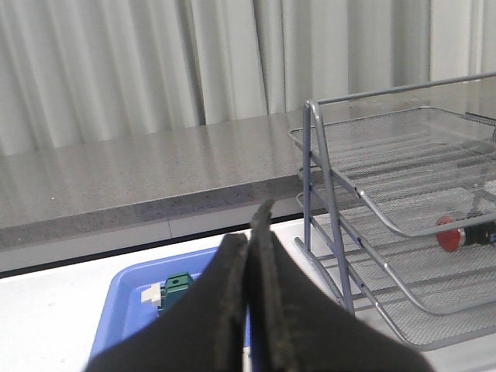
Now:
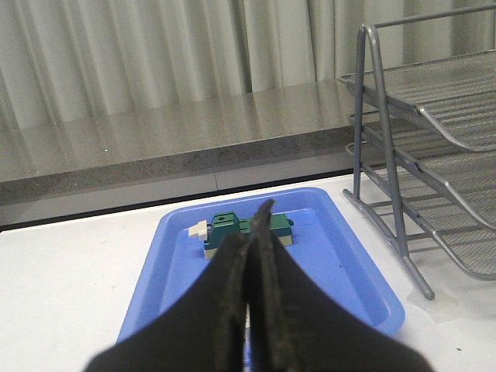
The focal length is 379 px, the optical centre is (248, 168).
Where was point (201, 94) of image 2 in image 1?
[154, 126]
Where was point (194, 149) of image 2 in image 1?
[147, 199]
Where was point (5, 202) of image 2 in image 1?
out of view
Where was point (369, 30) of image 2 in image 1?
[313, 107]
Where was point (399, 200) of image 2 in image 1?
[345, 265]
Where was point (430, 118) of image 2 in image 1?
[369, 203]
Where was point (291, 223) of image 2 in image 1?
hidden
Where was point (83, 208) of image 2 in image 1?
[28, 262]
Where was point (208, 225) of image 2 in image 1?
[162, 287]
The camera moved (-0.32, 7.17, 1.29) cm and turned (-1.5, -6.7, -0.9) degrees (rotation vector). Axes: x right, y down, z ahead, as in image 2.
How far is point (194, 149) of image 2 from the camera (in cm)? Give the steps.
Match in image 1: (147, 199)
Lens distortion: small
Corrected for the turn = (147, 199) rotated by (1.5, 6.7, 0.9) degrees = (193, 187)
Parallax in y = 187 − 149 = 38 px
Pixels from centre = 187 − 168 = 19 px
Depth = (focal length × move down − pixels from centre × move ahead) ÷ parallax = (379 × 7.17 − 19 × 1.29) ÷ 38 = (2717.43 − 24.51) ÷ 38 = 2692.92 ÷ 38 = 70.9 cm
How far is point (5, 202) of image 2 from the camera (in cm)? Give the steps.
Match in image 1: out of view, so can't triangulate
Depth ≈ 71.9 cm
